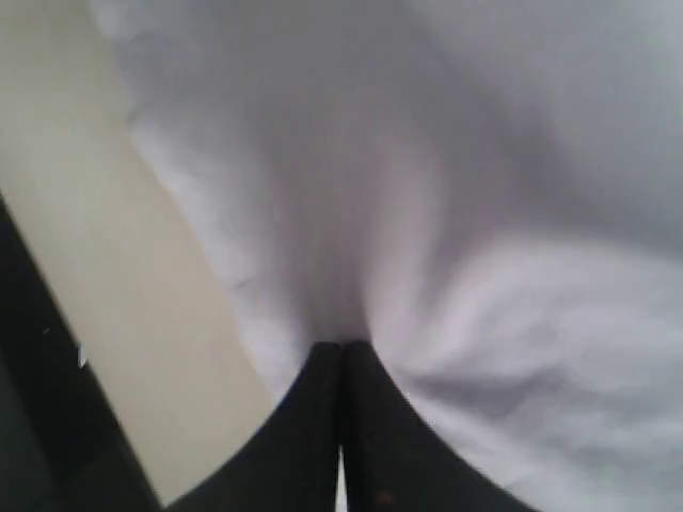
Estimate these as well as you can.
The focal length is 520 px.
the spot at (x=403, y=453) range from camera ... 2.9 in
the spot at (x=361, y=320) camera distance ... 4.9 in
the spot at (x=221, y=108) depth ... 5.0 in
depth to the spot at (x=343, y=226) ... 4.8 in
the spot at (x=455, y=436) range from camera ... 4.9 in
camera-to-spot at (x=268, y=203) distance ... 5.1 in
